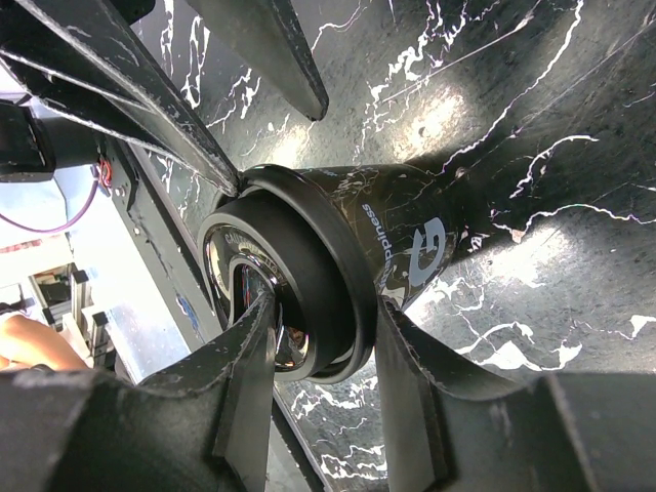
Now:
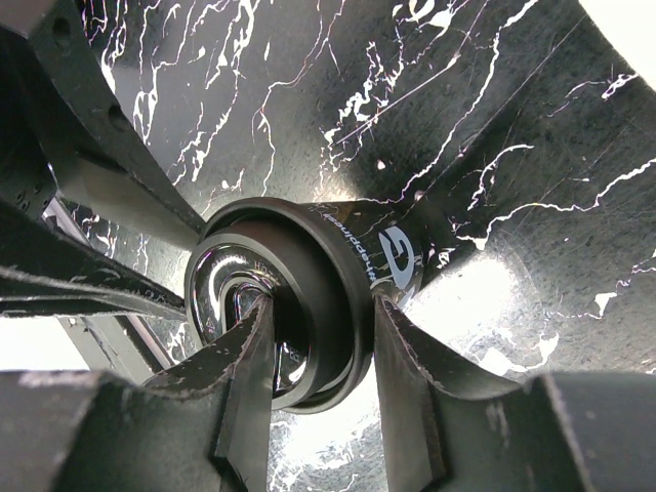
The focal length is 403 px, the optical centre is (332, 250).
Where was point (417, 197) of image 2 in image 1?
[458, 174]
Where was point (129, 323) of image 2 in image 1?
[183, 242]
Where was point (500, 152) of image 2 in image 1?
[558, 140]
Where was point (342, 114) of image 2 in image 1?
[392, 69]
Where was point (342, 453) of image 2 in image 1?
[355, 398]
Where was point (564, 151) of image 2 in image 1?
[634, 151]
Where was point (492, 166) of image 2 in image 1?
[545, 155]
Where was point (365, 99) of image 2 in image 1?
[418, 56]
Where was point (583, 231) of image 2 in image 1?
[635, 245]
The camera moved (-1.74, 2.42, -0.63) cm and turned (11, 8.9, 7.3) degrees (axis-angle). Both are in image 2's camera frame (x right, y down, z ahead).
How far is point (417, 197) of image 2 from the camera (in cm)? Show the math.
Same point in image 1: (458, 174)
Lens distortion: small
Corrected for the turn = (458, 174) rotated by (-11, -8.9, -7.3) degrees = (385, 243)
Disparity in y = 243 − 197 = 46 px
Pixels from centre = 243 − 250 = -7 px
Depth = (focal length × move down − pixels from centre × move ahead) / disparity = (403 × 2.42 − (-7) × (-0.63)) / 46 = (975.26 − 4.41) / 46 = 970.85 / 46 = 21.1 cm
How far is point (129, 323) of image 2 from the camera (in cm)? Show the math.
Same point in image 1: (183, 242)
Lens distortion: small
Corrected for the turn = (183, 242) rotated by (-11, -8.9, -7.3) degrees = (108, 348)
Disparity in y = 348 − 323 = 25 px
Pixels from centre = 348 − 250 = 98 px
Depth = (focal length × move down − pixels from centre × move ahead) / disparity = (403 × 2.42 − 98 × (-0.63)) / 25 = (975.26 − (-61.74)) / 25 = 1037 / 25 = 41.5 cm
